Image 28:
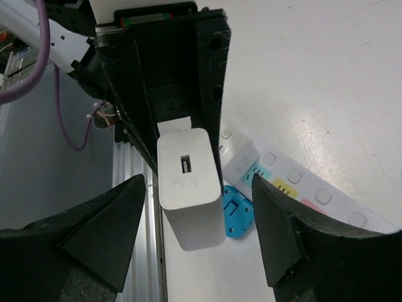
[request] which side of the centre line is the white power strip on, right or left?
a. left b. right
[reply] b
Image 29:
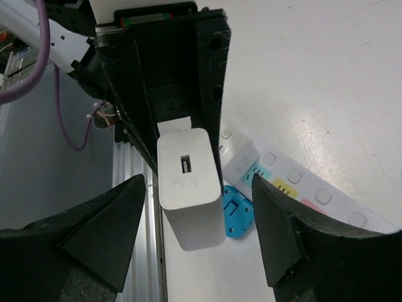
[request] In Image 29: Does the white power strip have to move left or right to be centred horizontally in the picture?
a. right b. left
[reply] b
